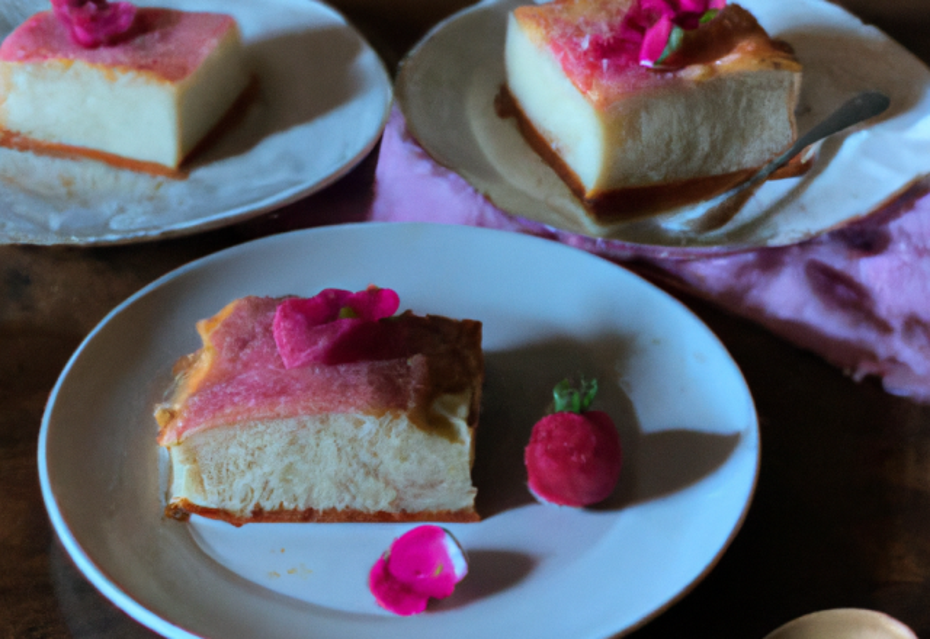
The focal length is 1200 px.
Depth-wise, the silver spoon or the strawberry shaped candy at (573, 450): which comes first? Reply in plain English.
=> The strawberry shaped candy is nearer the lens.
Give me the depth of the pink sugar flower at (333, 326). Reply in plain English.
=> Close to 31.8 cm.
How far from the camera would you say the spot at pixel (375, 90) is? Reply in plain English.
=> The camera is 46.5 cm from the spot at pixel (375, 90).
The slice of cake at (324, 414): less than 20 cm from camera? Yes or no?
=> No.
